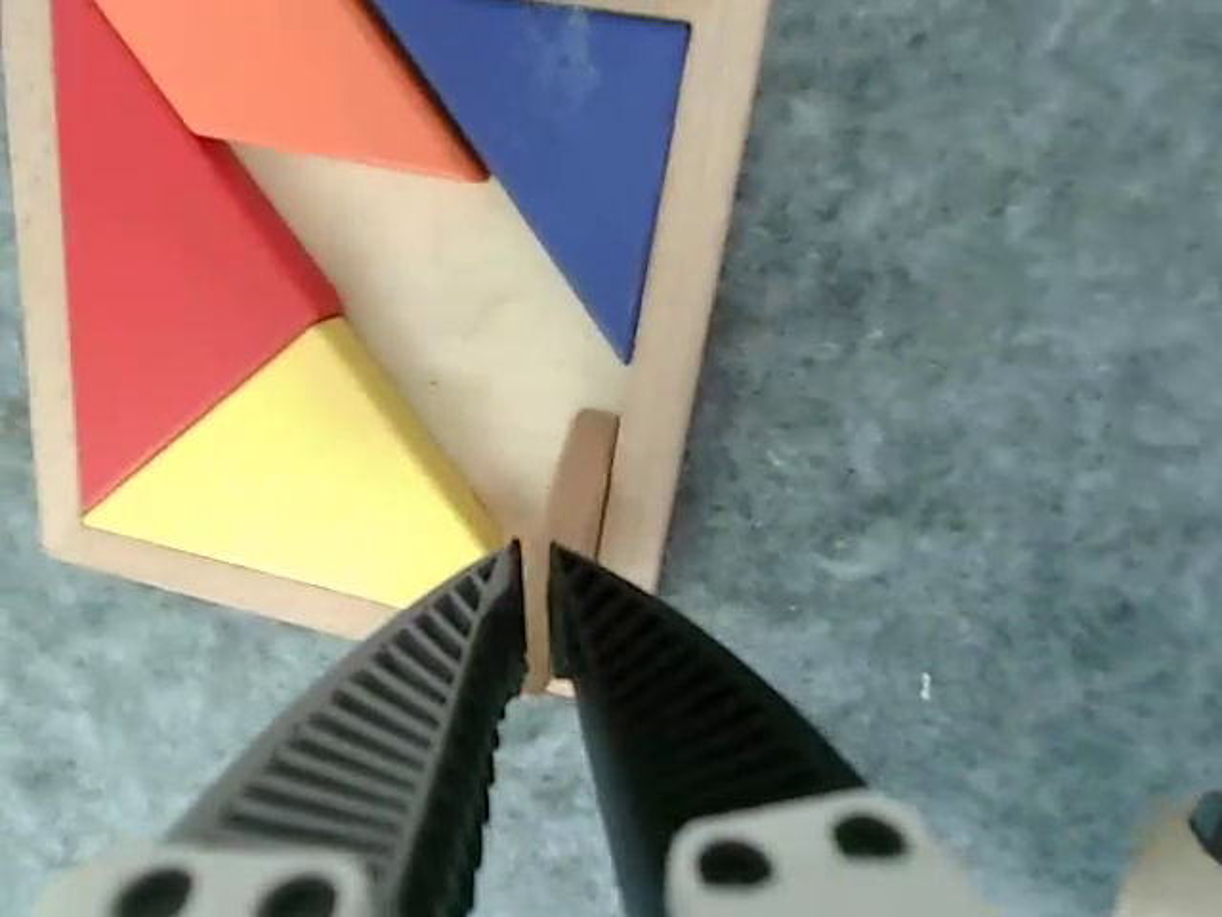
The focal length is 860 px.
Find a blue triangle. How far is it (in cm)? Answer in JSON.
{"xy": [564, 134], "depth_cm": 12.5}
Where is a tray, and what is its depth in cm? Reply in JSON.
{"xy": [716, 251], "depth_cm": 12.7}
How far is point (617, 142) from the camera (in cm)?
12.4
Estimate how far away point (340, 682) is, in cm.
9.7
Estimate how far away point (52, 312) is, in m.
0.15
